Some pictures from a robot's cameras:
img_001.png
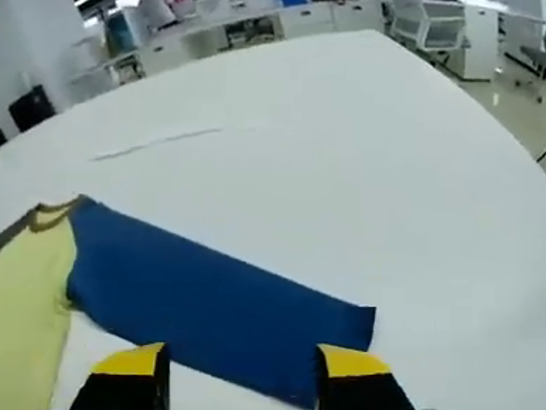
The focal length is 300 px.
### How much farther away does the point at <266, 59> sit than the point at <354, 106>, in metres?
I'd say 0.323 meters.

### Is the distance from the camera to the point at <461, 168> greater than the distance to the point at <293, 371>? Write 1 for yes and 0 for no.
1

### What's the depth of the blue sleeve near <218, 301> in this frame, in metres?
Approximately 0.242 meters.

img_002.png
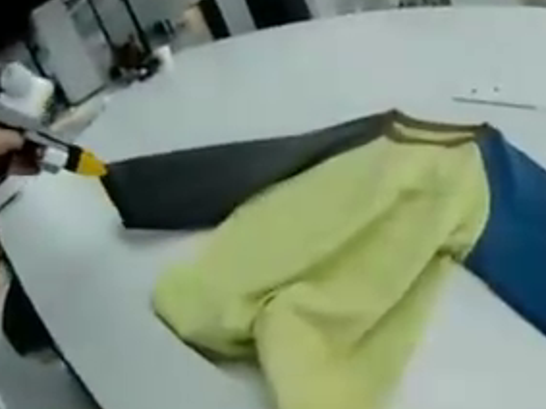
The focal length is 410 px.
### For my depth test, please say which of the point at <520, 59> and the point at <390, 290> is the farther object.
the point at <520, 59>

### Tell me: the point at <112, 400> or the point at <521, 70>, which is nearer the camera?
The point at <112, 400>.

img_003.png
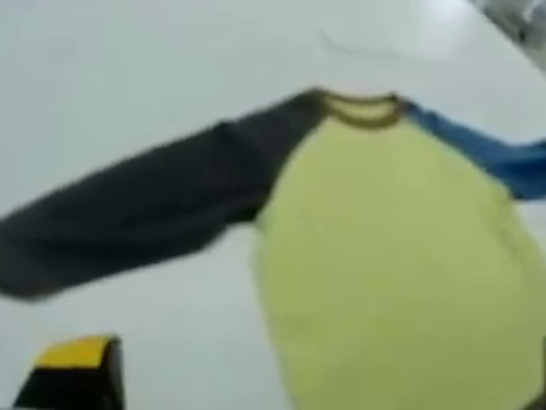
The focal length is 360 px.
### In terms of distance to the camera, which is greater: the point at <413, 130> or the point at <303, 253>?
The point at <413, 130> is the more distant one.

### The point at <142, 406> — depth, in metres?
That's 0.225 meters.

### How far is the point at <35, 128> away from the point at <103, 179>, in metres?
About 0.129 meters.

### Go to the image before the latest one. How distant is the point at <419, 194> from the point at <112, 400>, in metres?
Just about 0.357 meters.

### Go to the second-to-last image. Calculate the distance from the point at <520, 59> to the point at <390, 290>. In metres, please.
Close to 0.546 meters.

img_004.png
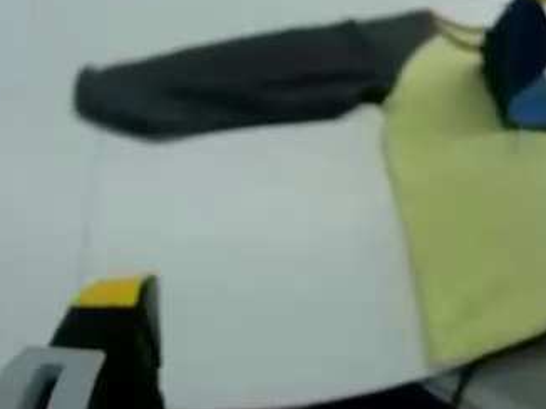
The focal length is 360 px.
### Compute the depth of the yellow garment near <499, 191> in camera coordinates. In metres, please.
Maybe 0.316 meters.

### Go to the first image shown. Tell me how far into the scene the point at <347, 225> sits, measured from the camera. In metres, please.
It's 0.278 meters away.

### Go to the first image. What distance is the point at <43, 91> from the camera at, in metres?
Depth: 2.089 meters.

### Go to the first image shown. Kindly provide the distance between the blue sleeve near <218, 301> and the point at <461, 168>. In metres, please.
I get 0.302 meters.

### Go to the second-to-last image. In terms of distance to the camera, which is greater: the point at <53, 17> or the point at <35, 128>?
Probably the point at <53, 17>.

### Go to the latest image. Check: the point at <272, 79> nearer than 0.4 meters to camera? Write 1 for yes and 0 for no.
1

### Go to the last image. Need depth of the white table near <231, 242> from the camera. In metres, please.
I'd estimate 0.263 meters.

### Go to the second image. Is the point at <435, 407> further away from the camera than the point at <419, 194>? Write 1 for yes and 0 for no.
0

